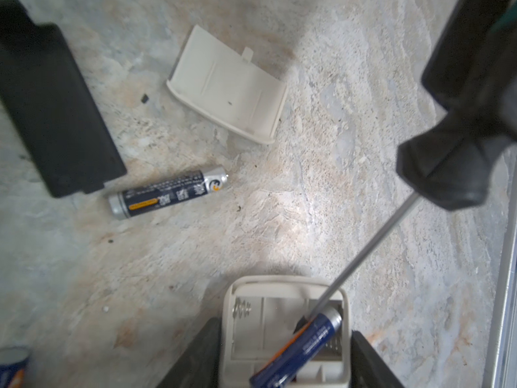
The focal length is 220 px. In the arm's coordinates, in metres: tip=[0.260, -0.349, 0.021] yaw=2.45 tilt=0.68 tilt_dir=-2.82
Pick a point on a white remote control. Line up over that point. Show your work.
White remote control: at (227, 334)
Going straight down, the gripper lands at: (276, 331)
Offset right in the picture ≈ -0.022 m
Offset up in the picture ≈ 0.004 m
Picture right, in the arm's axes = (cos(yaw), sin(yaw)) = (cos(2.45), sin(2.45)) = (-0.770, 0.638)
Picture up, in the arm's axes = (-sin(yaw), cos(yaw)) = (-0.638, -0.770)
Move = offset right × picture right + offset up × picture up = -0.022 × (-0.770, 0.638) + 0.004 × (-0.638, -0.770) = (0.014, -0.017) m
Goal = tip + move = (0.260, -0.349) + (0.014, -0.017) = (0.274, -0.366) m
Distance to move = √(0.014² + (-0.017)²) = 0.022 m
Lined up already (within 0.02 m)? 0.022 ≥ 0.02, so no
